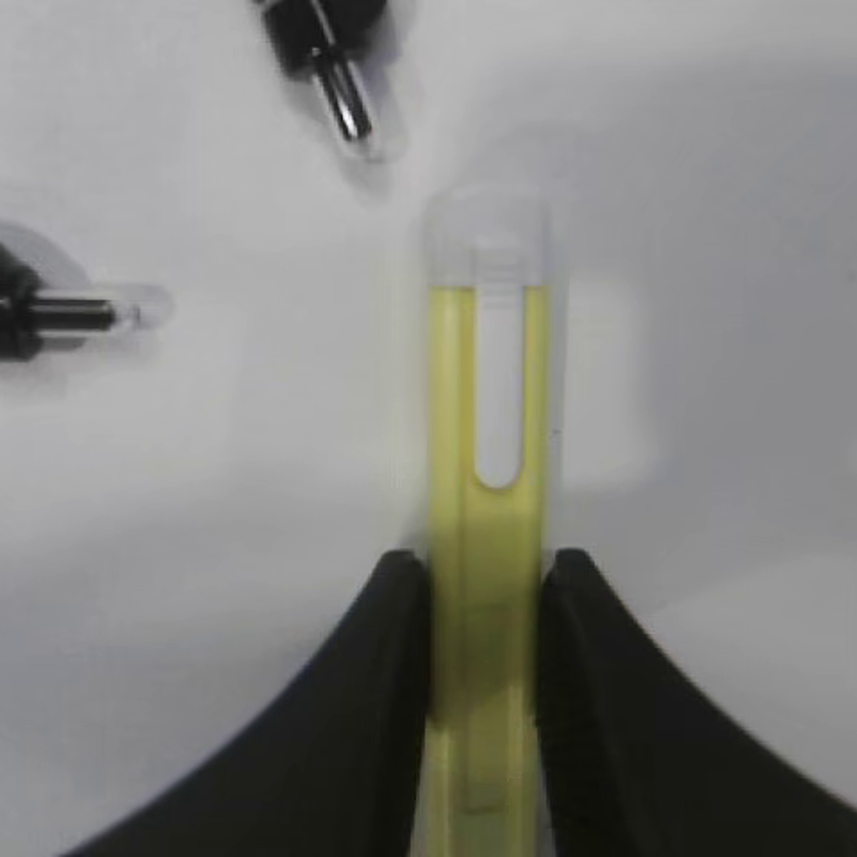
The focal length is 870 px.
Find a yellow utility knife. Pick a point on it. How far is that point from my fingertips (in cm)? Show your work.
Where the fingertips would meet: pixel (479, 579), depth: about 12.1 cm
Yellow utility knife: pixel (490, 304), depth: about 11.2 cm
Forward = object depth - fingertip depth = 11.2 - 12.1 = -0.9 cm
Right of the fingertips: about 0.1 cm
Down from the fingertips: about -3.7 cm
Total distance = sqrt(forward^2 + right^2 + down^2) = sqrt((-0.9)^2 + 0.1^2 + (-3.7)^2) = 3.8 cm
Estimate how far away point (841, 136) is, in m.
0.122
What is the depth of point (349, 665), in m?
0.087
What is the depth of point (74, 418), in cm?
11.2
